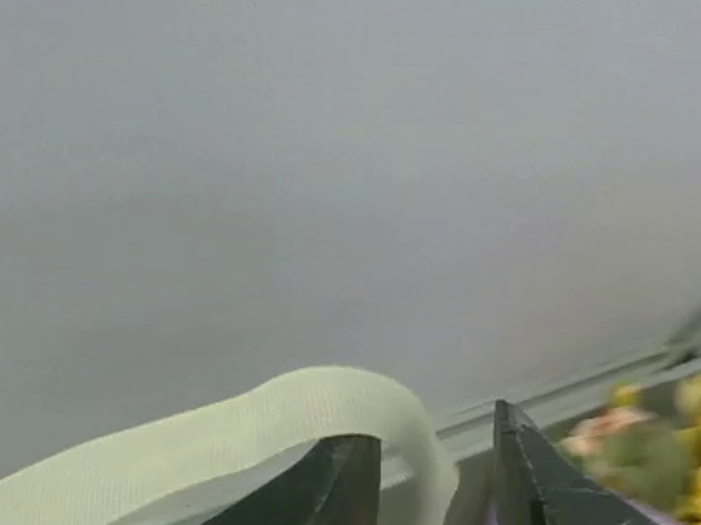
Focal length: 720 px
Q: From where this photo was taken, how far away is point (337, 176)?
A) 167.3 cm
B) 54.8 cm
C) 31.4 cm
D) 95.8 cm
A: C
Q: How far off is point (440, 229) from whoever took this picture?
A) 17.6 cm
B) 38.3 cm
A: B
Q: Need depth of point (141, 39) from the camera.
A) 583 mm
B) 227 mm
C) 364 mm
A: B
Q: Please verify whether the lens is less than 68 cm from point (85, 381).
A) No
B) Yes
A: B
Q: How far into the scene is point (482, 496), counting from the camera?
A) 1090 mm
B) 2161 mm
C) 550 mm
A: C
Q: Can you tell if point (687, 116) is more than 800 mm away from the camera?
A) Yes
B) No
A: B
